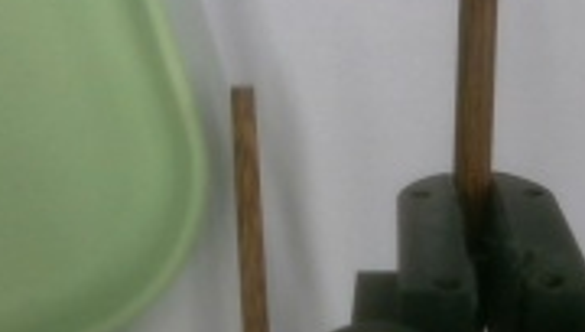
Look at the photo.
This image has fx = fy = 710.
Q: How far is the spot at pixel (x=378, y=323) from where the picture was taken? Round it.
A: Seen from the camera, the spot at pixel (x=378, y=323) lies at a depth of 7 centimeters.
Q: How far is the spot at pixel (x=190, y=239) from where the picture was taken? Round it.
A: Seen from the camera, the spot at pixel (x=190, y=239) lies at a depth of 14 centimeters.
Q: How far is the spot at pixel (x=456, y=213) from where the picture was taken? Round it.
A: Seen from the camera, the spot at pixel (x=456, y=213) lies at a depth of 9 centimeters.
